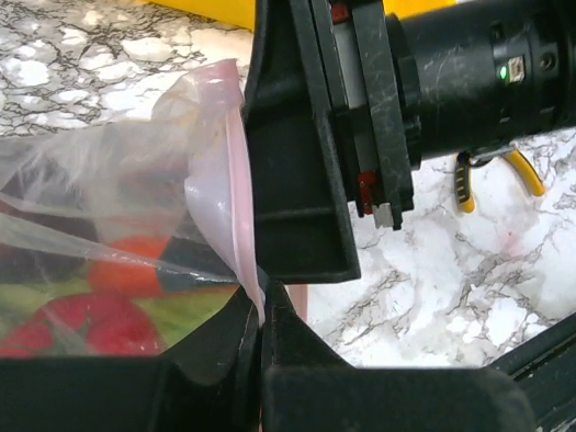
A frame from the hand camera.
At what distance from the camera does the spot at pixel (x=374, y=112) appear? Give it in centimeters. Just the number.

14.2

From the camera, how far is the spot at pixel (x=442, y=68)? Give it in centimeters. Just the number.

15.1

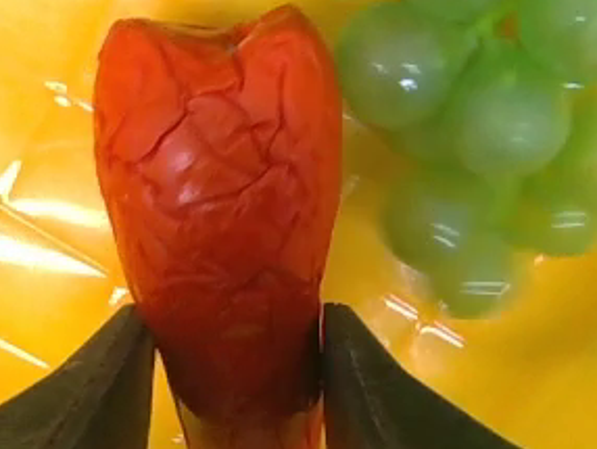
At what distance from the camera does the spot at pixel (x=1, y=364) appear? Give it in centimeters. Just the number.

16.8

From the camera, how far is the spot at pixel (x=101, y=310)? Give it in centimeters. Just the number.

16.4

